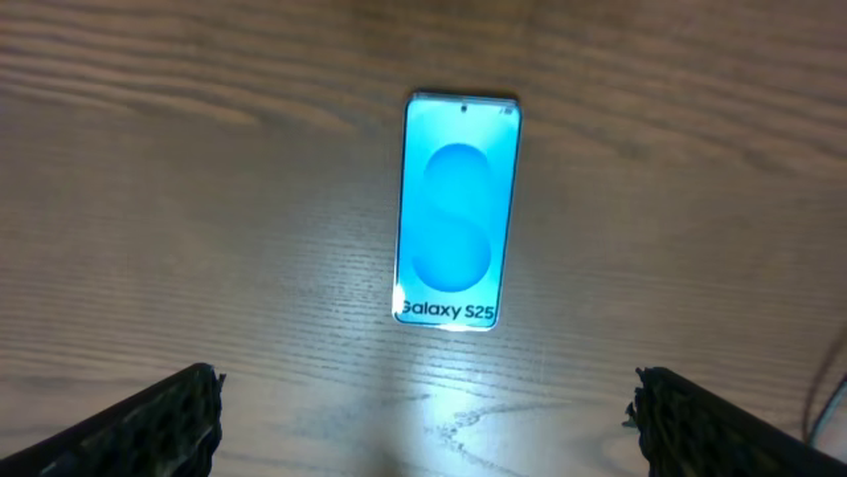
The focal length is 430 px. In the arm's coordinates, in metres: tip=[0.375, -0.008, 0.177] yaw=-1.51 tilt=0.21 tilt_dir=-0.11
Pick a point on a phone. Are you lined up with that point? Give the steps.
Phone: at (463, 126)
Spot straight below the gripper: (416, 222)
Offset right in the image ≈ 0.028 m
Offset up in the image ≈ 0.058 m
Image right, in the arm's axes = (cos(yaw), sin(yaw)) = (cos(-1.51), sin(-1.51)) = (0.061, -0.998)
Image up, in the arm's axes = (-sin(yaw), cos(yaw)) = (0.998, 0.061)
Move = offset right × image right + offset up × image up = 0.028 × (0.061, -0.998) + 0.058 × (0.998, 0.061) = (0.060, -0.024) m
Goal = tip + move = (0.375, -0.008) + (0.060, -0.024) = (0.435, -0.032) m
Distance to move = √(0.060² + (-0.024)²) = 0.065 m
Lined up (within 0.02 m)? 0.065 ≥ 0.02, so no
